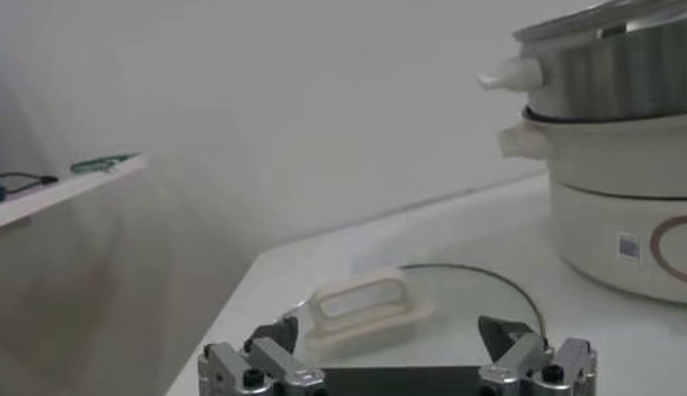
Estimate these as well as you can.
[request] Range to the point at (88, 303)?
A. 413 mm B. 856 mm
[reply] B. 856 mm
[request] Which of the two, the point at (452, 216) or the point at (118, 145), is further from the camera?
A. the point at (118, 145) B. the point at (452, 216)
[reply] A. the point at (118, 145)
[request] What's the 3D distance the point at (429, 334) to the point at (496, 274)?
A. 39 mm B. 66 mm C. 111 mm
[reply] C. 111 mm
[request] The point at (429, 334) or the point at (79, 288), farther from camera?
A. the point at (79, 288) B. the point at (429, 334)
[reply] A. the point at (79, 288)
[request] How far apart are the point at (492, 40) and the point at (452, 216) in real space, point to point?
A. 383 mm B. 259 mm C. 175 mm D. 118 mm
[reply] B. 259 mm
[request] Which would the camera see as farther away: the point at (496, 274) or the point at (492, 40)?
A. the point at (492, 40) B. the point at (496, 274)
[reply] A. the point at (492, 40)
